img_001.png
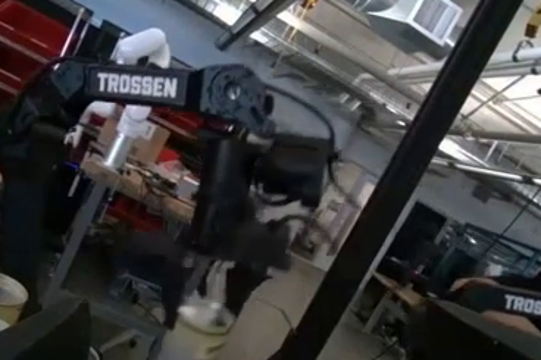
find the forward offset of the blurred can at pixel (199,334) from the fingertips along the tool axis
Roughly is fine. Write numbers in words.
Thirteen inches.
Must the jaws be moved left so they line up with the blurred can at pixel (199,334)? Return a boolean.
True
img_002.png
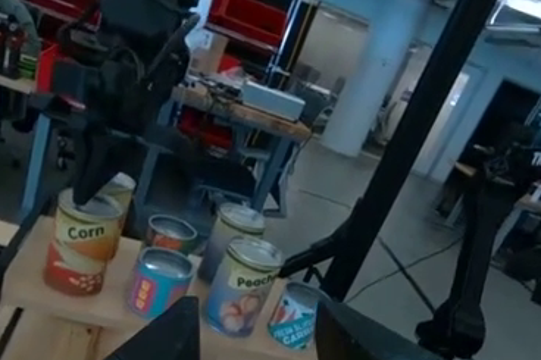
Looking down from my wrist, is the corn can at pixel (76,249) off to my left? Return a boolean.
True
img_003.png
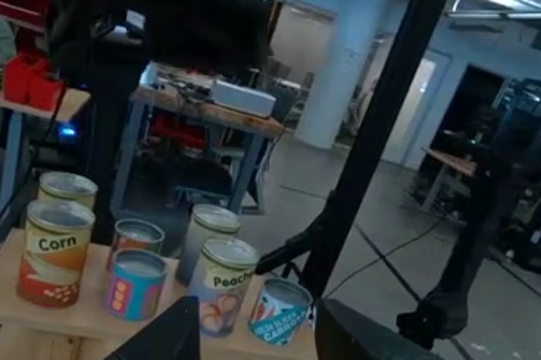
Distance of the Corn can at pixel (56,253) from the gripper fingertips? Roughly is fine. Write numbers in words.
Sixteen inches.
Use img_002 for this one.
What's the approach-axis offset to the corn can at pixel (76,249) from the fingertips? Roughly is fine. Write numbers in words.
Fourteen inches.
